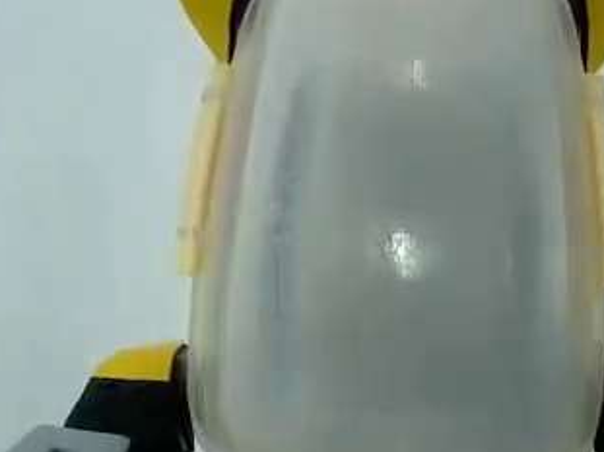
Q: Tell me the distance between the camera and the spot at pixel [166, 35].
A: 22.2 centimeters
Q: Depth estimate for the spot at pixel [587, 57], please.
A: 9.5 centimeters
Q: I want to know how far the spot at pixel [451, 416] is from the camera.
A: 8.5 centimeters
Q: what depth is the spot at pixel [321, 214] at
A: 10.0 centimeters
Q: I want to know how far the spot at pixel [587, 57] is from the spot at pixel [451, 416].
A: 11.0 centimeters
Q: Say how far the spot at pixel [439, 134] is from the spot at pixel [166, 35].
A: 19.5 centimeters
